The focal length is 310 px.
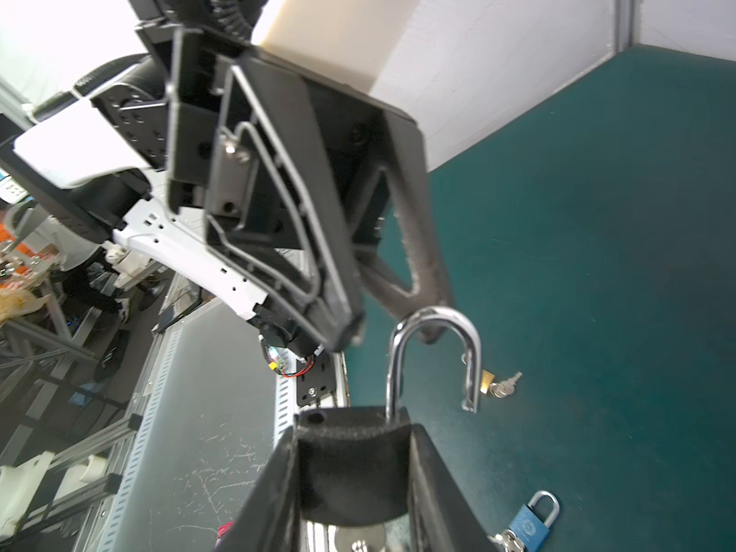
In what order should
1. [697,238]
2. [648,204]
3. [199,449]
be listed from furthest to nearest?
[199,449] → [648,204] → [697,238]

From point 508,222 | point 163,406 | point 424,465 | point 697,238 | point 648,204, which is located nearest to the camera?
point 424,465

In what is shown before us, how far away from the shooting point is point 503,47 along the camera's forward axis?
0.603m

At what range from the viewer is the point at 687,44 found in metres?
0.540

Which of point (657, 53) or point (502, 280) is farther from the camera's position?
point (657, 53)

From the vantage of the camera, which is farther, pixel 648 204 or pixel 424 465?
pixel 648 204

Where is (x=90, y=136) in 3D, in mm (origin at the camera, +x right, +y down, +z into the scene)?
(-207, -98, 220)

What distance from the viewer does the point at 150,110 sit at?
181 millimetres

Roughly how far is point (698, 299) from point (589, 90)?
45.2 centimetres

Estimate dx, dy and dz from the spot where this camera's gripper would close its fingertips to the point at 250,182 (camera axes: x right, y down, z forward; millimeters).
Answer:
(-37, -78, 11)

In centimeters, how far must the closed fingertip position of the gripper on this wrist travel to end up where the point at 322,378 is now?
42.3

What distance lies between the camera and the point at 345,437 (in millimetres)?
84

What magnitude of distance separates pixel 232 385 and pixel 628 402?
0.598 m

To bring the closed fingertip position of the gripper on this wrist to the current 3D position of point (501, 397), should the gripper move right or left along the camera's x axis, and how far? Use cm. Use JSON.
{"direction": "right", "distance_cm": 15.7}

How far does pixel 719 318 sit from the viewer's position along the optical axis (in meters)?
0.321

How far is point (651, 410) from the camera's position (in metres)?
0.306

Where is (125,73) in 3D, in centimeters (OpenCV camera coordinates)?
(-15.4, -12.0, 18.7)

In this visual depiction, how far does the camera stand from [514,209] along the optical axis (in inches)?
20.55

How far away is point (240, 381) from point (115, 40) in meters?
0.594

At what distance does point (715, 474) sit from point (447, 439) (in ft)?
0.715

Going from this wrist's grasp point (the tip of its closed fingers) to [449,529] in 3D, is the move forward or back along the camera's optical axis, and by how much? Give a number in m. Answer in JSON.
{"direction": "back", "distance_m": 0.034}

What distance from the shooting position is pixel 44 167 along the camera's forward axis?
256 millimetres

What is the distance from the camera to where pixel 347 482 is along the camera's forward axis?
8.5 centimetres

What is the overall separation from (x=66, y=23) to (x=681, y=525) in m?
0.941

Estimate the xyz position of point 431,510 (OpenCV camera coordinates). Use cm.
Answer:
(1.3, 4.7, 6.9)

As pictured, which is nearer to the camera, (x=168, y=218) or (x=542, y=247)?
(x=168, y=218)

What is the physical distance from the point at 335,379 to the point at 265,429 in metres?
0.141
